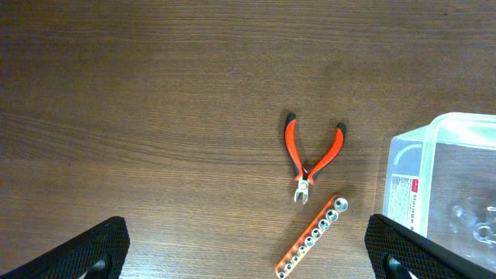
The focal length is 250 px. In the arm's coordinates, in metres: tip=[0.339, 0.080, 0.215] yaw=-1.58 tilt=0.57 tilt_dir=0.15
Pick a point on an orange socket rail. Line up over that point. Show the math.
Orange socket rail: pixel (336, 205)
Going straight down, the gripper lands at: (265, 184)
Offset right in the picture ≈ 0.085 m
Offset up in the picture ≈ -0.022 m
Picture right, in the arm's axes = (cos(yaw), sin(yaw)) = (cos(-1.58), sin(-1.58)) = (-0.009, -1.000)
Picture up, in the arm's axes = (-sin(yaw), cos(yaw)) = (1.000, -0.009)
Move = offset right * picture right + offset up * picture up = 0.085 * (-0.009, -1.000) + (-0.022) * (1.000, -0.009) = (-0.023, -0.085) m
New position = tip + move = (0.339, 0.080) + (-0.023, -0.085) = (0.316, -0.005) m
Length of the move = sqrt((-0.023)^2 + (-0.085)^2) = 0.088 m
Lined up to begin with (within 0.02 m)? 0.088 >= 0.02, so no
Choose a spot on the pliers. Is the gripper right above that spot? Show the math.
Pliers: pixel (305, 177)
Going straight down, the gripper lands at: (265, 184)
Offset right in the picture ≈ 0.050 m
Offset up in the picture ≈ 0.009 m
Picture right, in the arm's axes = (cos(yaw), sin(yaw)) = (cos(-1.58), sin(-1.58)) = (-0.009, -1.000)
Picture up, in the arm's axes = (-sin(yaw), cos(yaw)) = (1.000, -0.009)
Move = offset right * picture right + offset up * picture up = 0.050 * (-0.009, -1.000) + 0.009 * (1.000, -0.009) = (0.009, -0.050) m
New position = tip + move = (0.339, 0.080) + (0.009, -0.050) = (0.348, 0.030) m
Length of the move = sqrt(0.009^2 + (-0.050)^2) = 0.051 m
Lined up (within 0.02 m)? 0.051 >= 0.02, so no
